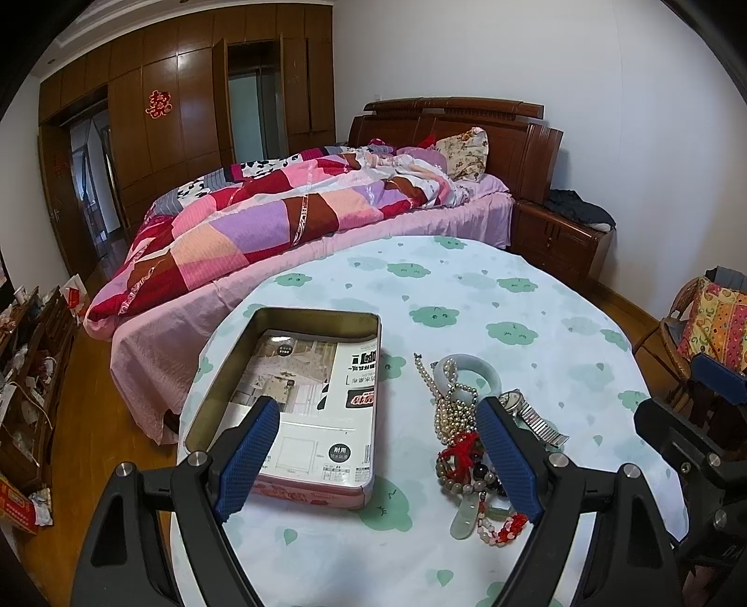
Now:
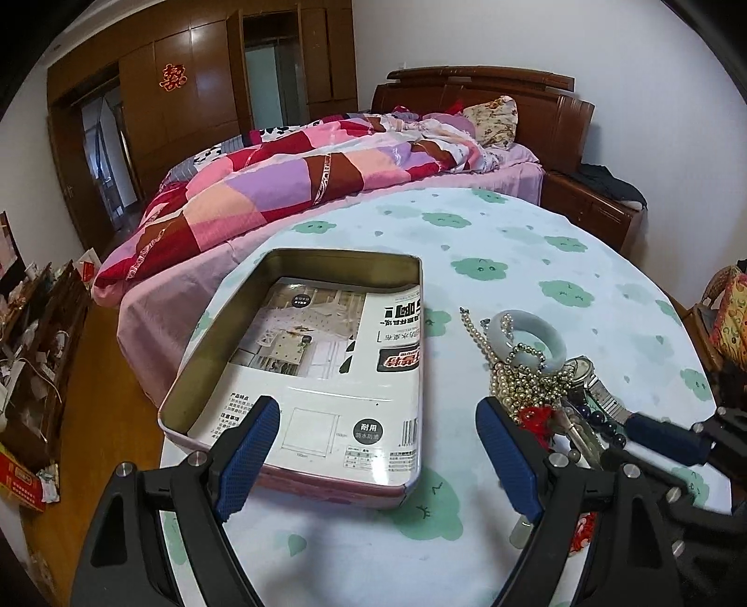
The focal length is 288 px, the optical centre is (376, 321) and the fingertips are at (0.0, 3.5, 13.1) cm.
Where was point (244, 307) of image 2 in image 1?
[239, 355]
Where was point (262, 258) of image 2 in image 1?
[252, 314]
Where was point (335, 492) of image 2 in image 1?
[317, 494]
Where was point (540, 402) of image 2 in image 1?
[472, 429]
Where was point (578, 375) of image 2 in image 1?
[509, 405]
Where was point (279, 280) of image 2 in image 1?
[266, 332]
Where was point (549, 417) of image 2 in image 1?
[476, 440]
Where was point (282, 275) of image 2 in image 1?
[268, 327]
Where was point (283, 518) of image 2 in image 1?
[279, 518]
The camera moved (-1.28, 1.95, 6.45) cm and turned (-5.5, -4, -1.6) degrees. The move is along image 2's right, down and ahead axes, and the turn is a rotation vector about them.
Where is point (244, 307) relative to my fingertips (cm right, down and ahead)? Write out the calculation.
Same point in image 1: (239, 355)
Lens distortion: too large to triangulate
Depth ≈ 23.1 cm
Right of the camera ≈ -11.5 cm
Down from the camera ≈ -1.3 cm
Offset = (right, down, depth) - fingertips = (-11.5, -1.3, 23.1) - (0.0, 3.5, 13.1) = (-11.5, -4.8, 10.0) cm
Between the fingers? no
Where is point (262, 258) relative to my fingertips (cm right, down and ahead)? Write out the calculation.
Same point in image 1: (252, 314)
Lens distortion: too large to triangulate
Depth ≈ 24.9 cm
Right of the camera ≈ -10.6 cm
Down from the camera ≈ -5.9 cm
Offset = (right, down, depth) - fingertips = (-10.6, -5.9, 24.9) - (0.0, 3.5, 13.1) = (-10.6, -9.4, 11.8) cm
Between the fingers? no
